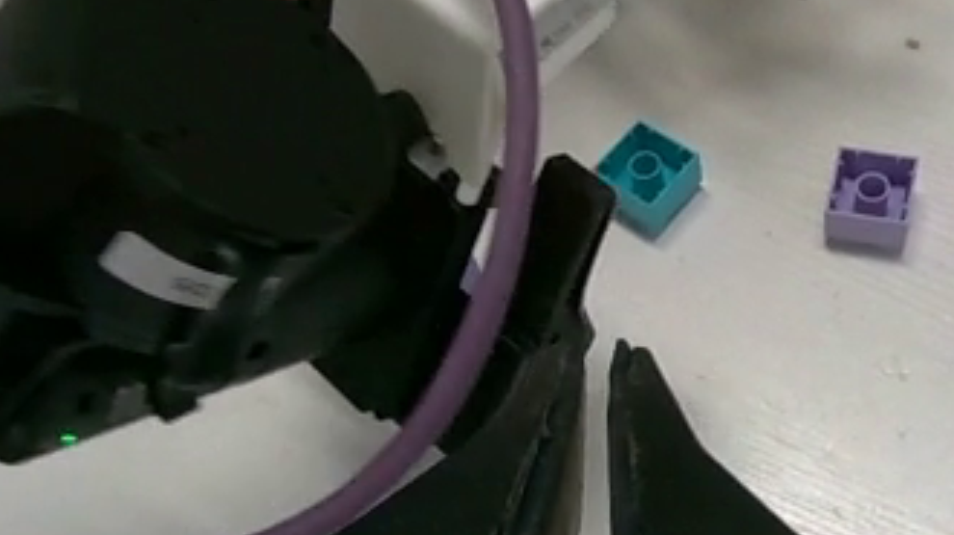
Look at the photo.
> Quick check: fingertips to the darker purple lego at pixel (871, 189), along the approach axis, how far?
About 8.6 inches.
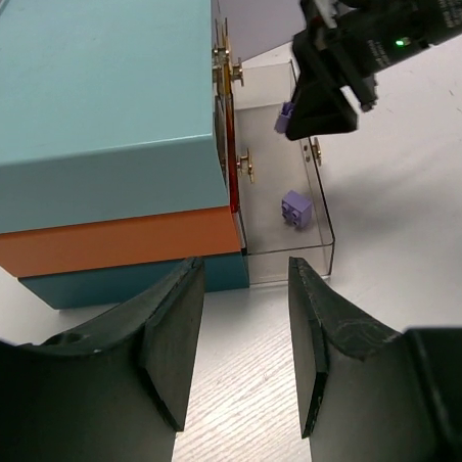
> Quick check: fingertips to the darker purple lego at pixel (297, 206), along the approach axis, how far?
About 9.1 inches.
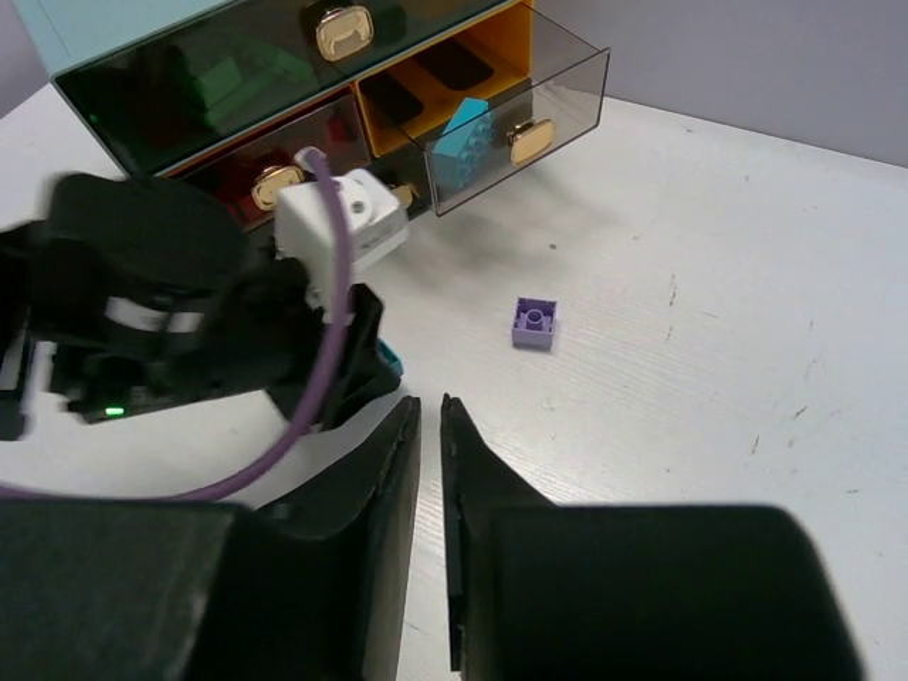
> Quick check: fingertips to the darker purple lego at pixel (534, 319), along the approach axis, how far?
About 8.6 inches.
